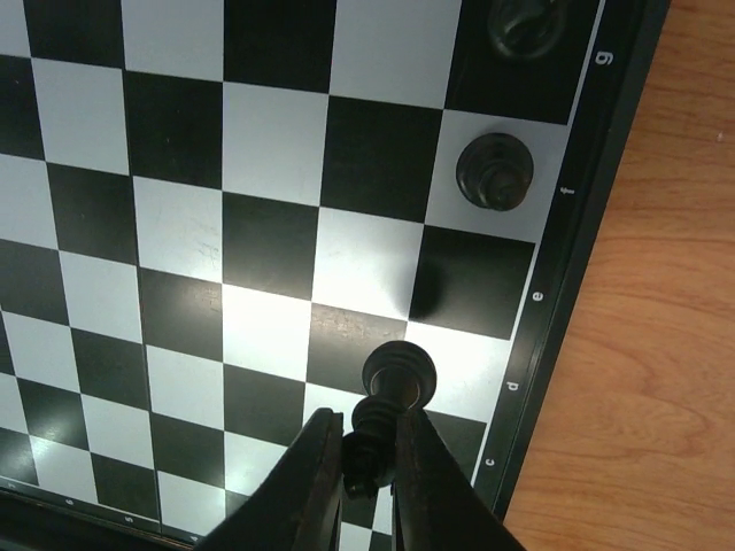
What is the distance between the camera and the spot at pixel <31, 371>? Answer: 7.3in
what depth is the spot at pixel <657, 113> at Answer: 4.8in
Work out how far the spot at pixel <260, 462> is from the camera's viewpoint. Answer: 6.9in
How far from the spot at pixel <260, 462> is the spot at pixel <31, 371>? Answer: 4.1in
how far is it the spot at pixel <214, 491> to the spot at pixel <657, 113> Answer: 8.2in
